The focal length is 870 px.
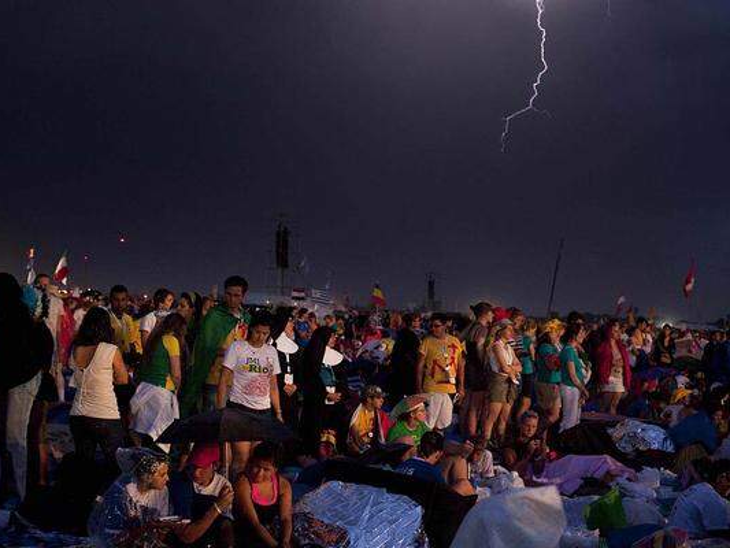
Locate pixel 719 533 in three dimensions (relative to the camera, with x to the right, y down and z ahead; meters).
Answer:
(2.55, 1.87, 6.27)

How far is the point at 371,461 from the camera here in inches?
316

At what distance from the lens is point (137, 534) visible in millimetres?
5668

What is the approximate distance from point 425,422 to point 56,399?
4.03 metres

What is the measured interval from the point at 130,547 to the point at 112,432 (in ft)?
5.58

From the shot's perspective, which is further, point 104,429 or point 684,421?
point 684,421

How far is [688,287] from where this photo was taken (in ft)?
98.5

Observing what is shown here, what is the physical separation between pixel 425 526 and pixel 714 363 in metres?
12.3

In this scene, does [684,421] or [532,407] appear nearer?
[684,421]

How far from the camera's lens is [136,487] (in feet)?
19.3

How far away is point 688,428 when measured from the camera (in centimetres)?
1042

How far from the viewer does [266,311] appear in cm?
804

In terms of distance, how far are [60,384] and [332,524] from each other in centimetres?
711

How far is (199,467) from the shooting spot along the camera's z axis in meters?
6.03

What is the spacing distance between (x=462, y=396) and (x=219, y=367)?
4.02 meters

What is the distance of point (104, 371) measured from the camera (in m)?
7.12

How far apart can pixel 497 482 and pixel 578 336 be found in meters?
3.55

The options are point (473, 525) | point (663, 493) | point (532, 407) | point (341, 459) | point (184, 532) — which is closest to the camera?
point (473, 525)

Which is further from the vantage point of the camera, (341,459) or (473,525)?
(341,459)

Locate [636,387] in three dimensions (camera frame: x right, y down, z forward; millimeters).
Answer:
(4966, 2070, 15959)

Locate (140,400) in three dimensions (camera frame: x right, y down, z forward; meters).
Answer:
(-2.06, 1.16, 7.93)

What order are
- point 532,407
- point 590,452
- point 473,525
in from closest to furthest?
point 473,525, point 590,452, point 532,407

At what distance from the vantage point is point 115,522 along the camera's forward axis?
579 centimetres
